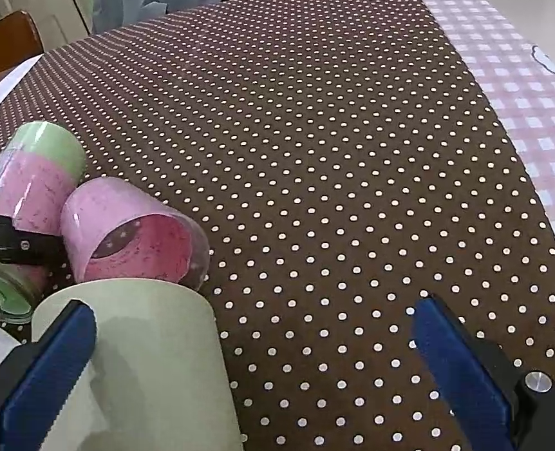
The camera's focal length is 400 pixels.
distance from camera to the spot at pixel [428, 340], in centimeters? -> roughly 10.2 centimeters
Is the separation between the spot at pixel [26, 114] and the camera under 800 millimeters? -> yes
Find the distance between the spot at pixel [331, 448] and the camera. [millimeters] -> roughly 145 millimeters
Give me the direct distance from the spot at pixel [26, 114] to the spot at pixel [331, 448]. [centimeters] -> roughly 48.0 centimeters
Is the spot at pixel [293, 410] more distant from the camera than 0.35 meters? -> no
